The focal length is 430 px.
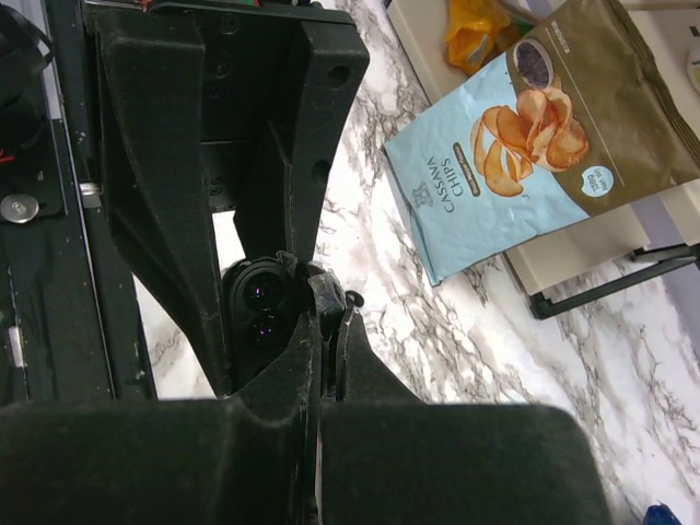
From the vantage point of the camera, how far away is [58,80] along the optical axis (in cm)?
45.4

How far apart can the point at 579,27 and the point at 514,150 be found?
11.4 cm

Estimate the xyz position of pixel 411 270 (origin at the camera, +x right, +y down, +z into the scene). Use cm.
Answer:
(7.0, 0.7, 51.5)

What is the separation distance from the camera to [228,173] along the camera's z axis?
16.8 centimetres

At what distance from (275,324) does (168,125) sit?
7.3 centimetres

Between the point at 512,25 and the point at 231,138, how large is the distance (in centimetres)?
54.5

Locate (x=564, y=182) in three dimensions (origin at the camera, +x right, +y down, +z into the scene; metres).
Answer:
(0.195, -0.076, 0.393)

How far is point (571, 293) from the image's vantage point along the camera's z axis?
0.572 meters

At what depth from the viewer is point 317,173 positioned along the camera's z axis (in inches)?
5.91

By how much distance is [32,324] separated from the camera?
1.236 ft

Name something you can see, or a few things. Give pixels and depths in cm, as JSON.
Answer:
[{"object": "thin raised lid", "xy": [331, 291], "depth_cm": 13.9}]

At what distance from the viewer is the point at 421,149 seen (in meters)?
0.485

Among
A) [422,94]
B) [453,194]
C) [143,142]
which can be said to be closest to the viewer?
[143,142]

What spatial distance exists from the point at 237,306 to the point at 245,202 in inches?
2.07

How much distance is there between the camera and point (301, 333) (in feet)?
0.400

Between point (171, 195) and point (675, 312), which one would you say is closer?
point (171, 195)

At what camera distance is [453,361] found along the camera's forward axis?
494mm

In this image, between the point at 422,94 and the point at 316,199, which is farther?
the point at 422,94
